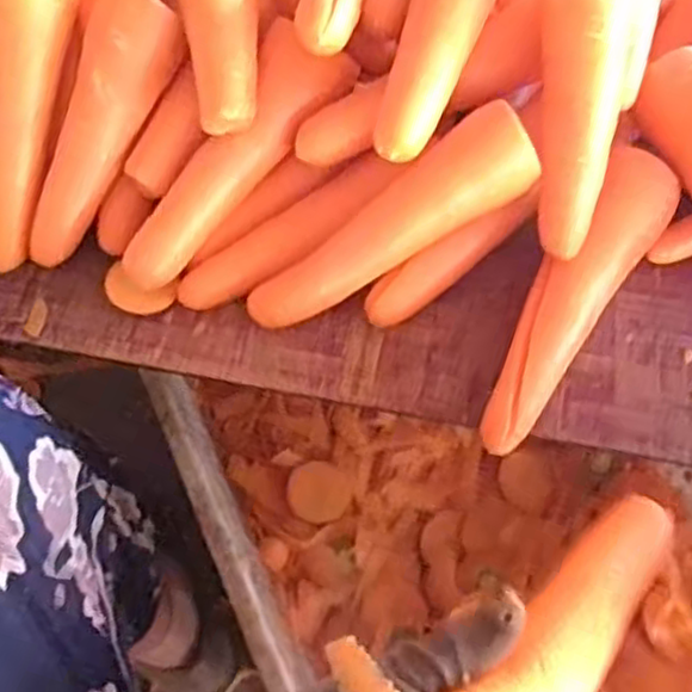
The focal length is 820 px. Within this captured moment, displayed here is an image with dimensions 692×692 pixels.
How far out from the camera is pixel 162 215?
500 millimetres

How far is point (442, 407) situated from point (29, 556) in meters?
0.237

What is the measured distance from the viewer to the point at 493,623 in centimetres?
33.0

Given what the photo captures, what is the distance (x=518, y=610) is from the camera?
33.4 centimetres

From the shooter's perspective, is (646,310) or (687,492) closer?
(646,310)

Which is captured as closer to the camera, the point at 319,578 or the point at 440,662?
the point at 440,662

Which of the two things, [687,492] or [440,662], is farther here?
[687,492]

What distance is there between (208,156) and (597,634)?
0.340 metres

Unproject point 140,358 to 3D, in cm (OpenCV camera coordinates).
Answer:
(-12.7, 0.7, 51.7)

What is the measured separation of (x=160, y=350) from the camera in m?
0.518

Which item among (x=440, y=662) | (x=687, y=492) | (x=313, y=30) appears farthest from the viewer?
(x=687, y=492)

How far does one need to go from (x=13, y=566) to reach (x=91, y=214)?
230 millimetres

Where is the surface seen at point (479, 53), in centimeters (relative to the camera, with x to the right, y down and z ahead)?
(8.4, -18.5, 50.5)

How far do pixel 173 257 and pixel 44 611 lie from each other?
0.212 meters

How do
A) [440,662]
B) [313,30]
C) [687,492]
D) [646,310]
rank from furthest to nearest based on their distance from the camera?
[687,492] > [646,310] > [313,30] > [440,662]

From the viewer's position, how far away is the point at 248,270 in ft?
1.707

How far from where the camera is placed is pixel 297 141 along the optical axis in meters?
0.499

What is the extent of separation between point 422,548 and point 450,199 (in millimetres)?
329

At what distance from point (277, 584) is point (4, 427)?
0.989ft

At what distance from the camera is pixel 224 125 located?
1.553 feet

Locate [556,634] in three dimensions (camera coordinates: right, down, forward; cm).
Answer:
(9.1, 12.3, 34.9)

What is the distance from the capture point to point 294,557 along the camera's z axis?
66.3 cm

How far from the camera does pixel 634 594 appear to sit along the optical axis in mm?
384
